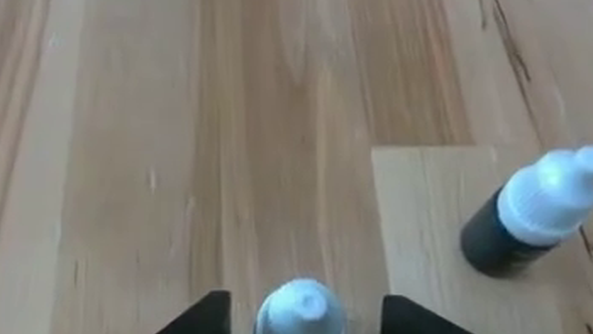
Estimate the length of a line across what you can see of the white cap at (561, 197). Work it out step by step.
Real span ≈ 1.6 cm
Edges: (530, 166), (584, 220)
Span in the image = sqrt((584 - 530)^2 + (220 - 166)^2) = 76 px
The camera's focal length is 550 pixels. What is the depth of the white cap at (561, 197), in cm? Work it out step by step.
Distance from the camera = focal length * real span / span in the image = 550 * 1.6 / 76 = 11.6 cm
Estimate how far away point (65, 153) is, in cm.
15.8
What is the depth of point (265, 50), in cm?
17.4
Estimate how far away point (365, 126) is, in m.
0.165
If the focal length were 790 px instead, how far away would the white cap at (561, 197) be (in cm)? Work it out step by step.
Distance from the camera = focal length * real span / span in the image = 790 * 1.6 / 76 = 16.6 cm
